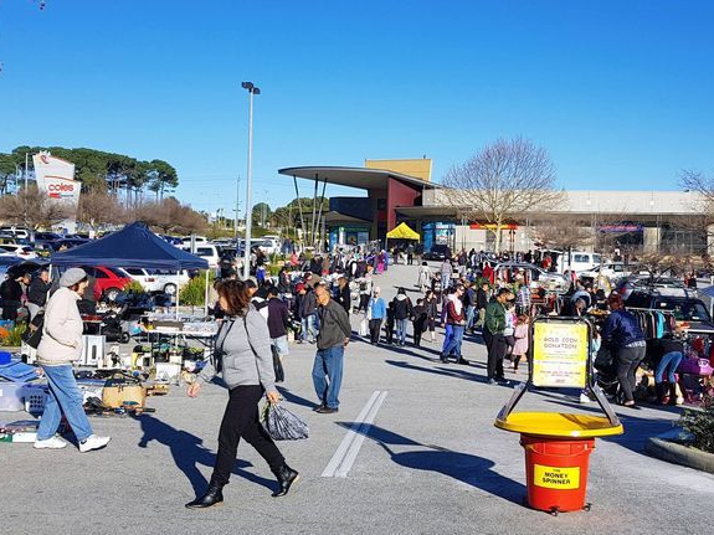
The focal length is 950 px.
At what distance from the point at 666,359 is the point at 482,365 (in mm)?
5970

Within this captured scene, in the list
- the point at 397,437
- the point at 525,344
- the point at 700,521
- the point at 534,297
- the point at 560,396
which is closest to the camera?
the point at 700,521

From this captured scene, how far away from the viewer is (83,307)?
60.3ft

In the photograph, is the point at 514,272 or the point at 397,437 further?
the point at 514,272

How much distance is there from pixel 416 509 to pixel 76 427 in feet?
12.0

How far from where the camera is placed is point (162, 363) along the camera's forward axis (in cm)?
1553

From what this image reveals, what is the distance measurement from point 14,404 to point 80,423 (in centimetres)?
284

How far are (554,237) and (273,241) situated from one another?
1959cm

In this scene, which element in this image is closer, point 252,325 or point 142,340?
point 252,325

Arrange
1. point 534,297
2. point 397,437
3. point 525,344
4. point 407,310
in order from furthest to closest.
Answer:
1. point 534,297
2. point 407,310
3. point 525,344
4. point 397,437

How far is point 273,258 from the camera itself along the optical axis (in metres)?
52.5

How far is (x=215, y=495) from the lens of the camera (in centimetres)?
728

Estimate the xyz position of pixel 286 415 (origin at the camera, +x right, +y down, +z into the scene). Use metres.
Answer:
(-0.56, 1.17, 7.57)

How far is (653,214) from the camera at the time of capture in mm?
66284

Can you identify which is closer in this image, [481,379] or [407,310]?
[481,379]

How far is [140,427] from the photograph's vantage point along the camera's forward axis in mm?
10923

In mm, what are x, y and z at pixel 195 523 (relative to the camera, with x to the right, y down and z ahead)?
(-1158, 1839, 6897)

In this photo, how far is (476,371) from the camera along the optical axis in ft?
60.1

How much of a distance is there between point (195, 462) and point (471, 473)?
260 centimetres

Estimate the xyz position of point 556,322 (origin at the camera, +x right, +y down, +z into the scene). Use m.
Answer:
(2.31, 0.63, 10.88)

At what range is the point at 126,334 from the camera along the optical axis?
19314mm

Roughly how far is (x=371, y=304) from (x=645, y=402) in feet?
31.3

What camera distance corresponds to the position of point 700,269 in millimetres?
35002
